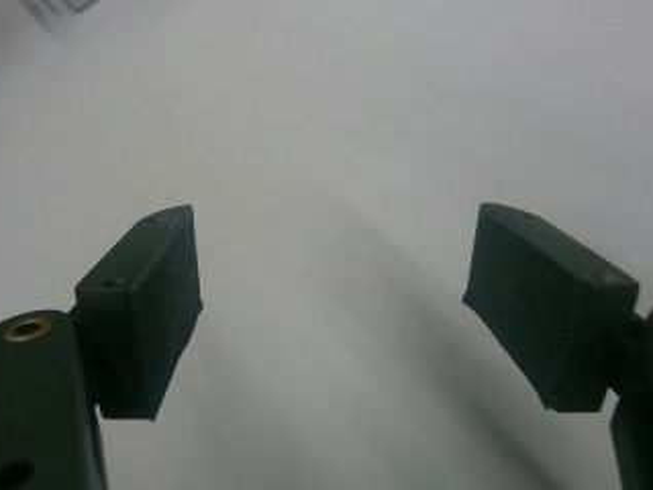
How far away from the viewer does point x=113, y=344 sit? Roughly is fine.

approx. 7 cm

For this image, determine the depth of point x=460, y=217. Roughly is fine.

approx. 16 cm

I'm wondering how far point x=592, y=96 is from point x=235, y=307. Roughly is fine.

approx. 15 cm

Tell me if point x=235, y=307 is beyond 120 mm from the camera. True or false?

true

